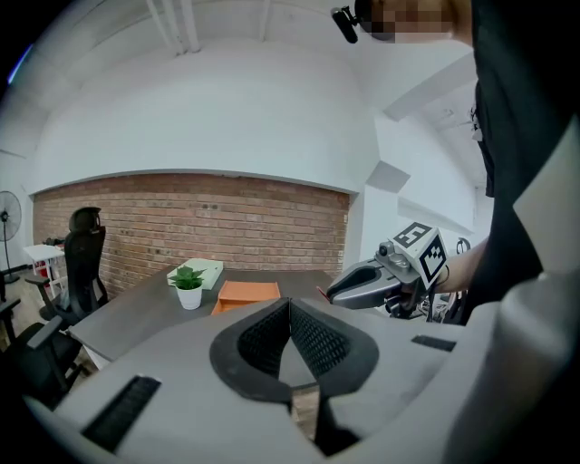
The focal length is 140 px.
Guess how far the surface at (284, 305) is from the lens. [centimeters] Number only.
9.4
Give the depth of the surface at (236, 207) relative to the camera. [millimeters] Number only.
947
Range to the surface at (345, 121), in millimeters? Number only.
936
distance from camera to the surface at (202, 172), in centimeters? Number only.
80.2
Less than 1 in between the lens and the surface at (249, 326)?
no
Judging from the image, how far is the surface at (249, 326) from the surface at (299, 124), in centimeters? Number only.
116.5
